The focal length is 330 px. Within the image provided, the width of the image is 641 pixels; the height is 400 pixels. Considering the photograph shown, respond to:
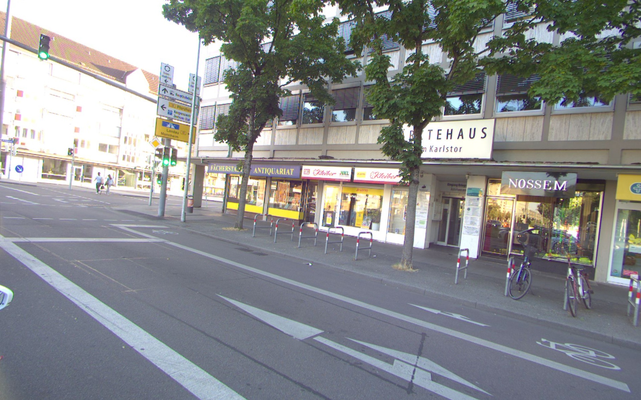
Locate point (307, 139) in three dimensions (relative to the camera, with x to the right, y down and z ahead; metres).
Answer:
(-0.71, -3.42, 16.80)

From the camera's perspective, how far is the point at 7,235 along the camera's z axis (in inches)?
283

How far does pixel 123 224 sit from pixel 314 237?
703cm

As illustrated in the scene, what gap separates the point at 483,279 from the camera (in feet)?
28.7

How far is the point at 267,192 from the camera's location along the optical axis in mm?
18301

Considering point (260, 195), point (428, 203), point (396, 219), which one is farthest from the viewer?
point (260, 195)

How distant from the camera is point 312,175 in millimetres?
14491

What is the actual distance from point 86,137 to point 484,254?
57.6 m

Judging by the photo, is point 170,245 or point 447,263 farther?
point 447,263

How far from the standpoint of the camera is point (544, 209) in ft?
38.7

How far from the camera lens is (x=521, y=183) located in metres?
9.91

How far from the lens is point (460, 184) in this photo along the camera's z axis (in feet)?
47.2

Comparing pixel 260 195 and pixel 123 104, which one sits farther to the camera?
pixel 123 104

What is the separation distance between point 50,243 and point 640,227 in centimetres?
1942

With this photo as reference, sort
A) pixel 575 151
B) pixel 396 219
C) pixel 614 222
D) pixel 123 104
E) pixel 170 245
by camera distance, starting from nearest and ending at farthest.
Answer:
pixel 170 245 < pixel 614 222 < pixel 575 151 < pixel 396 219 < pixel 123 104

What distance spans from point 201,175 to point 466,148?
17.7 meters

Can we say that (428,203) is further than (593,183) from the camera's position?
Yes

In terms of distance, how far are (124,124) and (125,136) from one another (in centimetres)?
180

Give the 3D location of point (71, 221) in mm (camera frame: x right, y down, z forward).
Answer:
(-8205, 389, 10788)

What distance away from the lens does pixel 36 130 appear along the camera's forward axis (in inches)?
1767

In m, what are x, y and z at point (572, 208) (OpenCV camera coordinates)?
(8.54, -0.02, 11.25)

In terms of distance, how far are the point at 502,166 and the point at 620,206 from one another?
3.61 m

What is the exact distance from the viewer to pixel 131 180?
191ft
